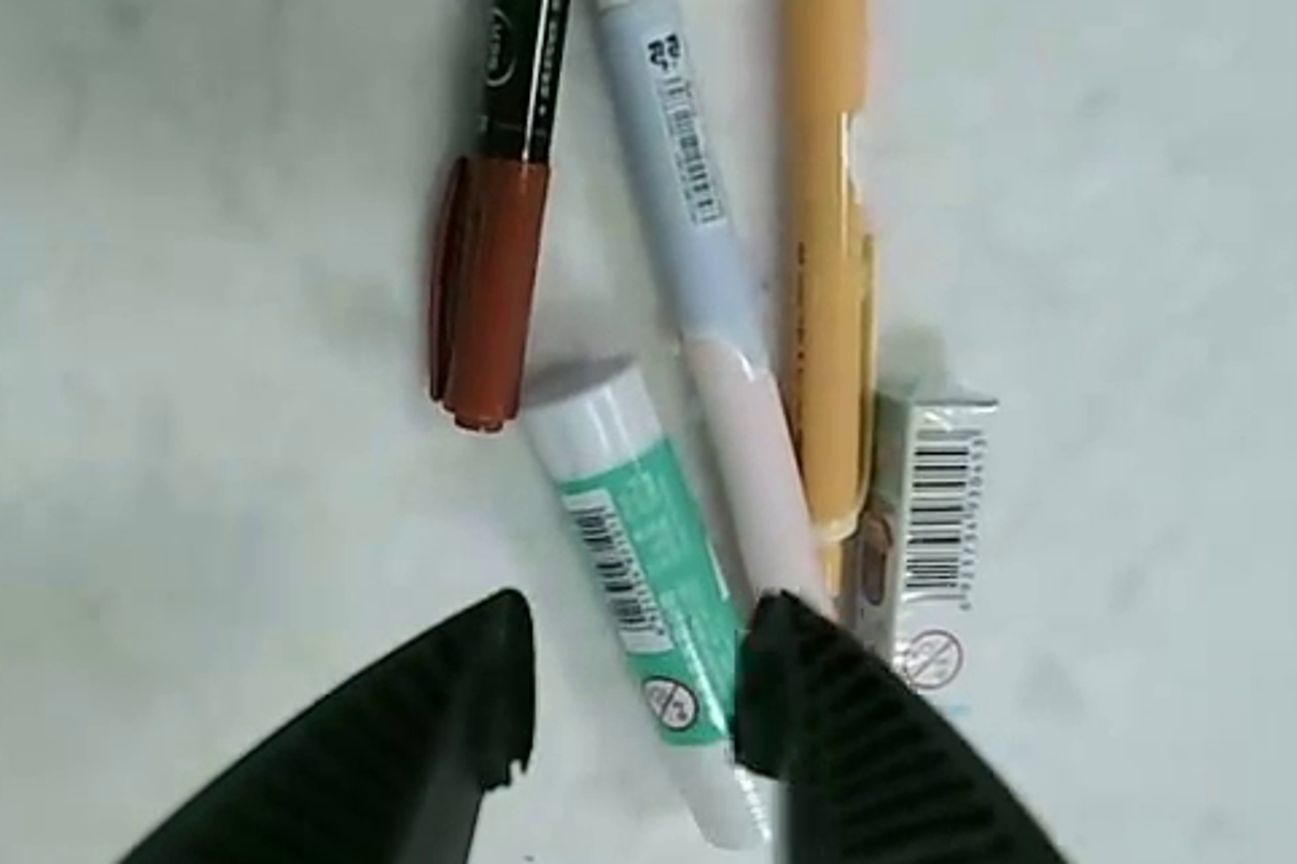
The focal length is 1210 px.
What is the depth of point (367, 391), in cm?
19.0
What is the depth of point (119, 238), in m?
0.179
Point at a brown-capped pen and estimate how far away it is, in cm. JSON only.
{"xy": [512, 82], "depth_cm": 17.6}
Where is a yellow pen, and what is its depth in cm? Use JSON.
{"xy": [830, 135], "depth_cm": 19.0}
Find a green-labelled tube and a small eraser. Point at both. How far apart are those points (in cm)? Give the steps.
Green-labelled tube: at (631, 580), depth ≈ 18.8 cm
Small eraser: at (927, 542), depth ≈ 19.5 cm
Difference across the image ≈ 4.8 cm
Depth difference = 19.5 − 18.8 = 0.7 cm
Straight-line distance = √(difference across the image² + depth difference²) = √(4.8² + 0.7²) = 4.9 cm
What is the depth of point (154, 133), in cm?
17.7
